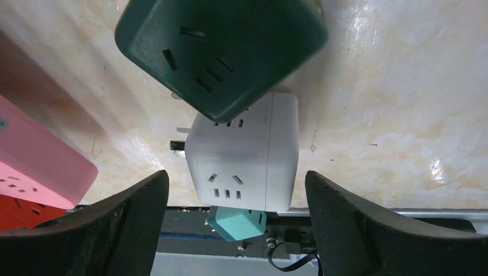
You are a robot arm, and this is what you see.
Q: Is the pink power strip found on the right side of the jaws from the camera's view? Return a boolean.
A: false
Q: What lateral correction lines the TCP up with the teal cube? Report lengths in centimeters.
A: 0.4 to the left
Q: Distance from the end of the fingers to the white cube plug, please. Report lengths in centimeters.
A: 3.3
